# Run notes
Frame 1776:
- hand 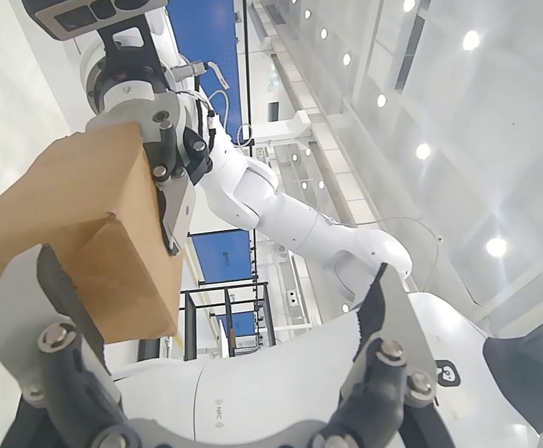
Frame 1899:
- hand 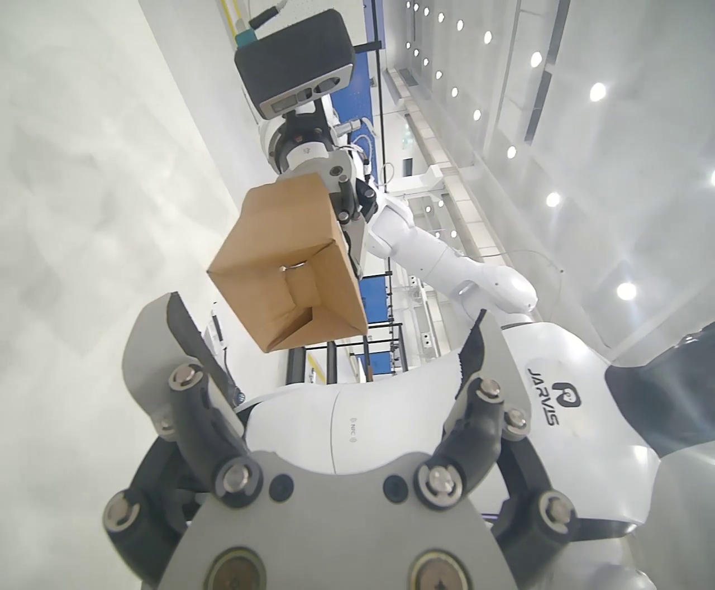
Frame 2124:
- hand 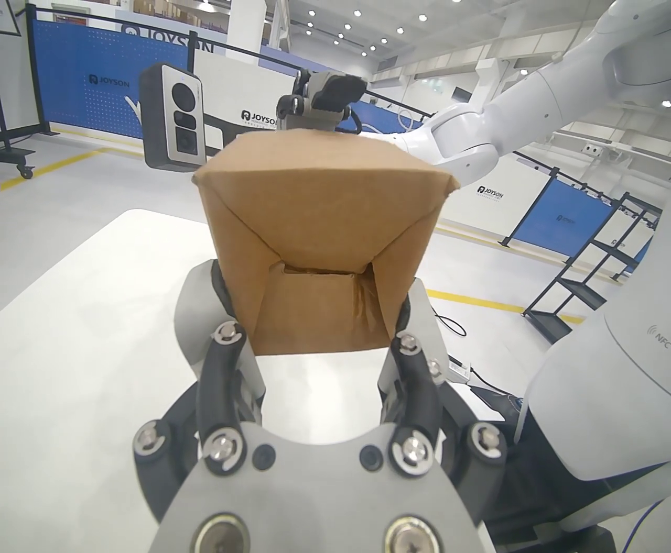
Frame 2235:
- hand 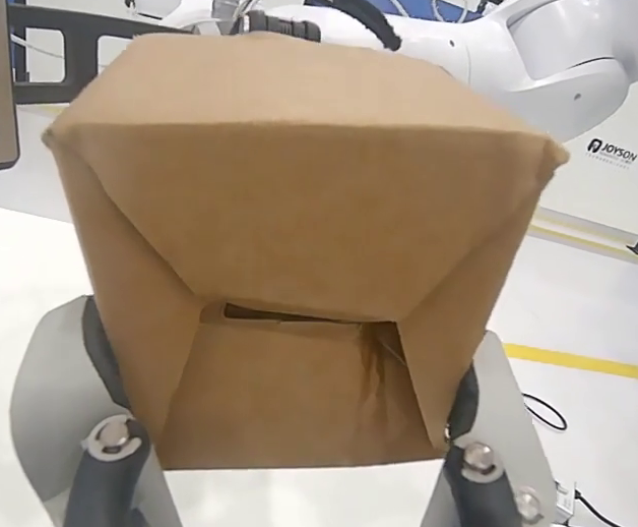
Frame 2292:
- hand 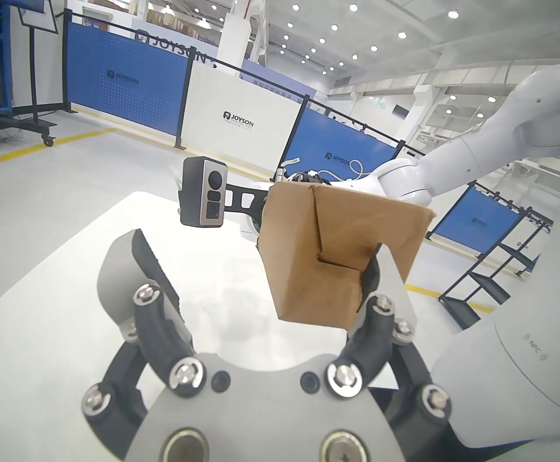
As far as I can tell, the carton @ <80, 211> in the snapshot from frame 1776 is 111 millimetres from the camera.
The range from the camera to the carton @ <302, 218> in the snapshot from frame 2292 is 119 millimetres.
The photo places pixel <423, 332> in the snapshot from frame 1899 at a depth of 5458 millimetres.
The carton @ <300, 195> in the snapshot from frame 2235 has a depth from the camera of 78 millimetres.
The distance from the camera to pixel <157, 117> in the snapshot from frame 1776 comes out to 202 millimetres.
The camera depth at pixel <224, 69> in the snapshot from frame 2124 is 2205 millimetres.
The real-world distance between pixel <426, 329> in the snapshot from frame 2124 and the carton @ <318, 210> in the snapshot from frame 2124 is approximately 63 millimetres.
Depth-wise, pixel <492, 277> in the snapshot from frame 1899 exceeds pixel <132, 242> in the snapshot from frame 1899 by 174 millimetres.
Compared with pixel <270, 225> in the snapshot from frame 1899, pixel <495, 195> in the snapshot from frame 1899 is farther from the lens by 5173 millimetres.
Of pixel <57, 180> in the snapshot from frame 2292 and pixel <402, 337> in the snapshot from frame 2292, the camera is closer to pixel <402, 337> in the snapshot from frame 2292.
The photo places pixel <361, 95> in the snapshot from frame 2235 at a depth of 85 millimetres.
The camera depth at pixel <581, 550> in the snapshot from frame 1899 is 277 millimetres.
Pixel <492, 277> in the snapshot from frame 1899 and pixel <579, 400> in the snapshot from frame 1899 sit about 252 millimetres from each other.
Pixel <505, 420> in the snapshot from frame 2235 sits 98 millimetres from the camera.
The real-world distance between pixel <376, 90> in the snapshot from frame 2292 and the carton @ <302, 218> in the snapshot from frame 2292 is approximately 6801 millimetres.
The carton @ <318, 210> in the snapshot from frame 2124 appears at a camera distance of 78 millimetres.
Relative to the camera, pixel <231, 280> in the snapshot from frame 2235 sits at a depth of 86 millimetres.
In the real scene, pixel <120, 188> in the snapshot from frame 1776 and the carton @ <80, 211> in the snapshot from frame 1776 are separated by 20 millimetres, point to point.
